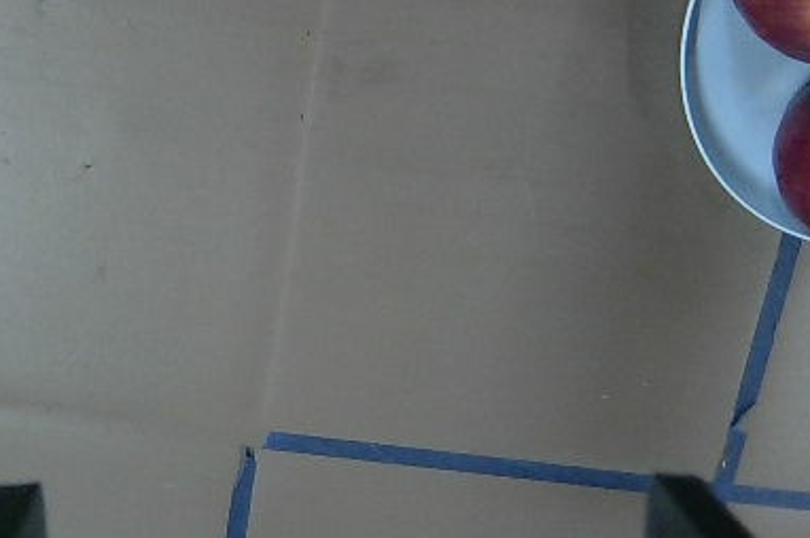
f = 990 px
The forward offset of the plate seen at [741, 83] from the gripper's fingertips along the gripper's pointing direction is 28.5 cm.
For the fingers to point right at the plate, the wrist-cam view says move up.
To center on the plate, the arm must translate right.
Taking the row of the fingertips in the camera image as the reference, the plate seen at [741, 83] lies above it.
